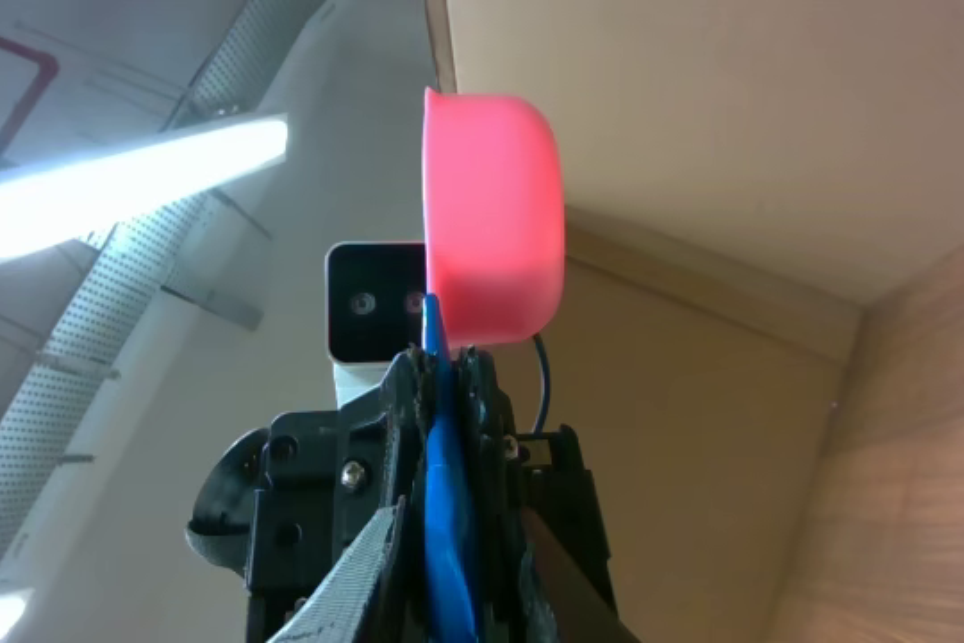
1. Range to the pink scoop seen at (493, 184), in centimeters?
14.5
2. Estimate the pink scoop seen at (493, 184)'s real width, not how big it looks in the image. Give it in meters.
0.036
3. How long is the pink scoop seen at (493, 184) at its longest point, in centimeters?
6.5
